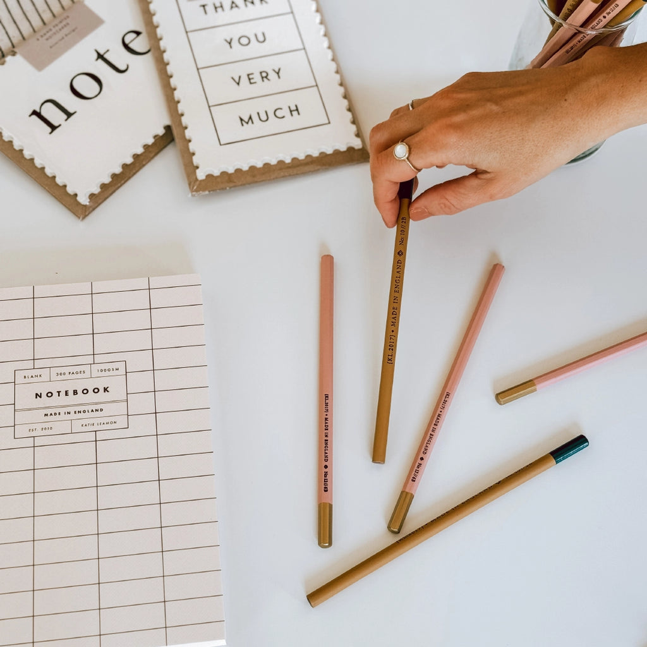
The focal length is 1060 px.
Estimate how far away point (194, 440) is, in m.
0.599
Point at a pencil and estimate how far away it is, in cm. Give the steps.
Pixel: (325, 402)
Edge pixels: (325, 546), (327, 254)
Apparent size = sqrt((327 - 325)**2 + (546 - 254)**2) = 292 px
Physical size ~ 17.0 cm
Depth = focal length * physical size / apparent size = 1060 * 17.0 / 292 = 61.7 cm
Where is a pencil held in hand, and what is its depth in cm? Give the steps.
Pixel: (392, 323)
Edge pixels: (378, 461), (409, 180)
Apparent size = sqrt((409 - 378)**2 + (461 - 180)**2) = 283 px
Physical size ~ 16.8 cm
Depth = focal length * physical size / apparent size = 1060 * 16.8 / 283 = 62.9 cm
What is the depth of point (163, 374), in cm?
61.1
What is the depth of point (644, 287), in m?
0.669
